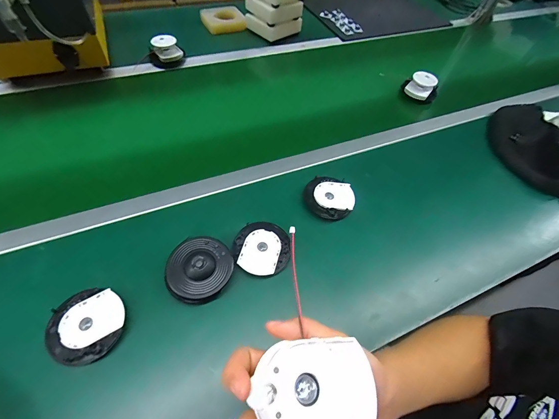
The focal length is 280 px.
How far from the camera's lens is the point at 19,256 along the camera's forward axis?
0.429m

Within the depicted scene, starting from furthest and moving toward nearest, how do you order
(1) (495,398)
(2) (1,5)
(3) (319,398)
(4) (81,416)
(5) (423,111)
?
1. (5) (423,111)
2. (2) (1,5)
3. (4) (81,416)
4. (1) (495,398)
5. (3) (319,398)

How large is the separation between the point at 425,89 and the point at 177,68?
68.6 centimetres

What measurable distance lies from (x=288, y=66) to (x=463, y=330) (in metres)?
0.836

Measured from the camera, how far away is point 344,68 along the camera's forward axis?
0.846 metres

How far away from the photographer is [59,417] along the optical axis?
0.341 meters

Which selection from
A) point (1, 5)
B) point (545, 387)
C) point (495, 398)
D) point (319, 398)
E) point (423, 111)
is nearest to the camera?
point (319, 398)

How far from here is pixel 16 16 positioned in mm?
549

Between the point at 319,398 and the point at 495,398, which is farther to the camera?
the point at 495,398

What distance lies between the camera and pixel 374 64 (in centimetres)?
79.8

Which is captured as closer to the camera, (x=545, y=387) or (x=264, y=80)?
(x=545, y=387)

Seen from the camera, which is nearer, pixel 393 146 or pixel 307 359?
pixel 307 359

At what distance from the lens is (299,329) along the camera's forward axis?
0.218m

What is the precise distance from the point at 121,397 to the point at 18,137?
759 millimetres

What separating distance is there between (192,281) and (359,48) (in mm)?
759

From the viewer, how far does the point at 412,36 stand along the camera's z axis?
1.042 meters

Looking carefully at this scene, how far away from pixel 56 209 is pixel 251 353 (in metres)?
0.887

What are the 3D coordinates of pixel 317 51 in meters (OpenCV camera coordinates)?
(0.115, -0.476, 0.841)

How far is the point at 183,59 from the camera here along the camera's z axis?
79.3 centimetres

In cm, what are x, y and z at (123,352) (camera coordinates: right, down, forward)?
(-22.5, 20.6, 40.3)

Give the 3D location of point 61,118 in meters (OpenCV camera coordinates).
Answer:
(-0.616, -0.256, 0.790)

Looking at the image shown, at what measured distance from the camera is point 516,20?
4.159 ft

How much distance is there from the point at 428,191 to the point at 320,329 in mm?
599
